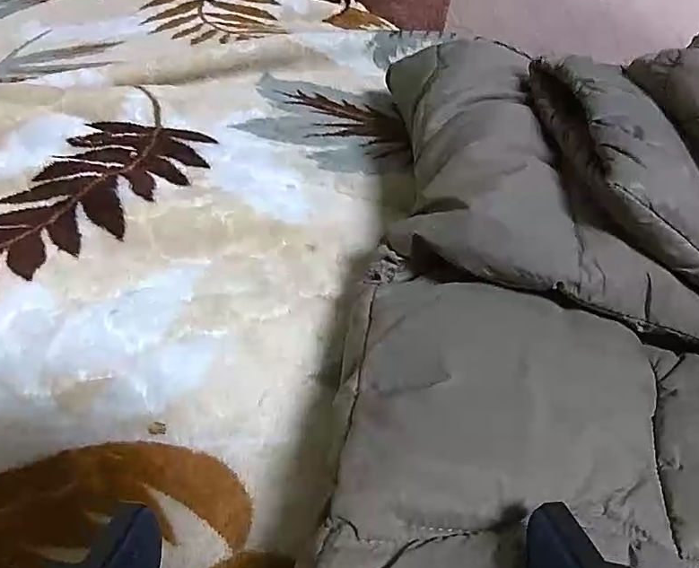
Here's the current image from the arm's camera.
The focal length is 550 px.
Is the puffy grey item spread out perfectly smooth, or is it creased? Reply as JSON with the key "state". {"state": "creased"}
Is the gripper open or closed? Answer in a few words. It is open.
Which lies at a shorter distance from the camera: the point at x=625, y=214 or the point at x=678, y=530? the point at x=678, y=530
Can you tell how far the grey-green quilted jacket @ x=574, y=389 is from the camera (inches)? approximately 5.8 in
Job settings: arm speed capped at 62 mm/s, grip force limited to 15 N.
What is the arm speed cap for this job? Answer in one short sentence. The arm speed is capped at 62 mm/s.
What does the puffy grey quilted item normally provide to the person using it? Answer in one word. Warmth
